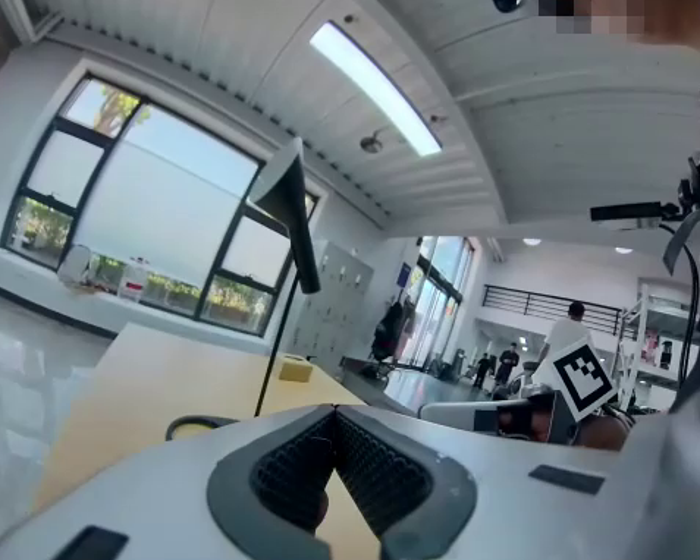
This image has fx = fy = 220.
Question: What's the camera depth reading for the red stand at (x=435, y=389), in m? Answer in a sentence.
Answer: I can't spot any red stand.

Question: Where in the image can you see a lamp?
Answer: (x=292, y=211)

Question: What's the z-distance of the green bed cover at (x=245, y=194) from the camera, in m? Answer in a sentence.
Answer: I can't spot any green bed cover.

